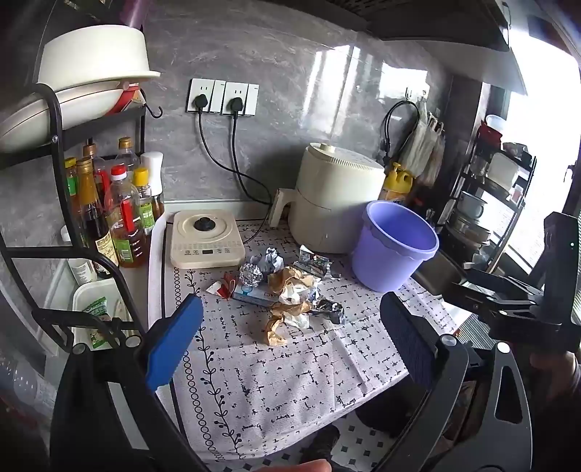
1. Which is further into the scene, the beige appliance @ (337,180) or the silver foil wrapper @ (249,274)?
The beige appliance.
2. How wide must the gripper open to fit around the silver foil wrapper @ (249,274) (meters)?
About 0.045 m.
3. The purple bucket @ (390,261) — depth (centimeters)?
About 43.5 cm.
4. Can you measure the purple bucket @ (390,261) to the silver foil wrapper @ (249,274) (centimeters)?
About 28.9 cm.
